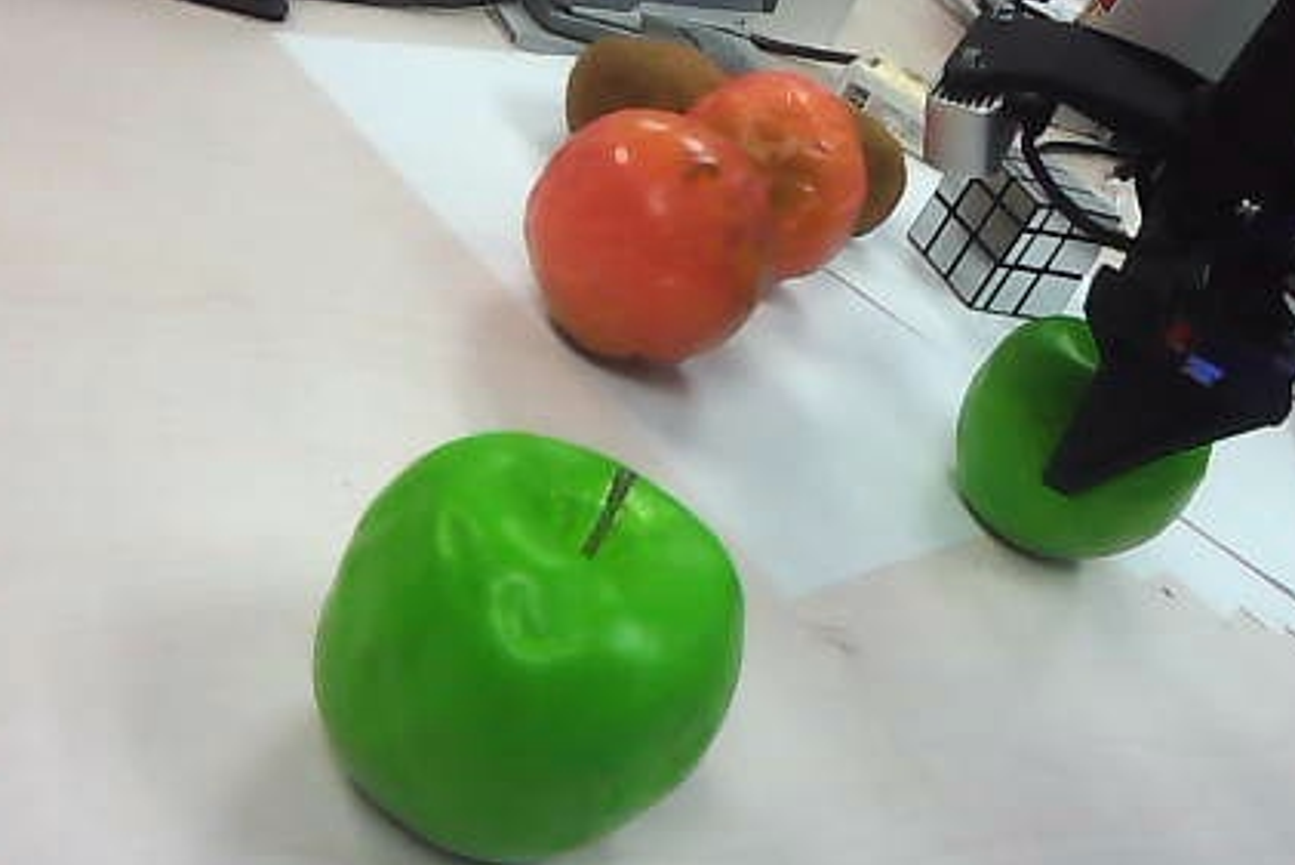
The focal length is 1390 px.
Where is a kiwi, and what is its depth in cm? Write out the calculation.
Position in the image: (625, 69)
Endpoints: (567, 88), (713, 63)
Span in pixels = √((713 - 567)² + (88 - 63)²) = 148 px
True span ≈ 5.8 cm
Distance from the camera = focal length · true span / span in pixels = 1390 · 5.8 / 148 = 54.5 cm
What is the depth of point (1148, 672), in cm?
44.9
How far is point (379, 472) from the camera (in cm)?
34.9
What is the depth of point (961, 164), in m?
0.42
